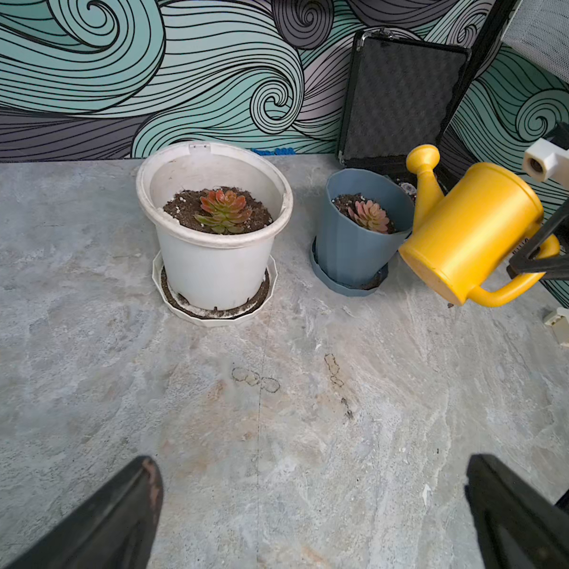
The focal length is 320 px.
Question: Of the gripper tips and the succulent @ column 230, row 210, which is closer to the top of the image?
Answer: The succulent @ column 230, row 210.

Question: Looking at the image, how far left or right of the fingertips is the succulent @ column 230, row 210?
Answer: Left 10.1 cm.

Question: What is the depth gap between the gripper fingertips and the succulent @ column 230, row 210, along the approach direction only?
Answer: ~32.0 cm.

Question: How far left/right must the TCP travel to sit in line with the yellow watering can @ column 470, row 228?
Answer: Right 15.9 cm.

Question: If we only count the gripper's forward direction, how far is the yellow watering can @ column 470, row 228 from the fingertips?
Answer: ~25.3 cm.

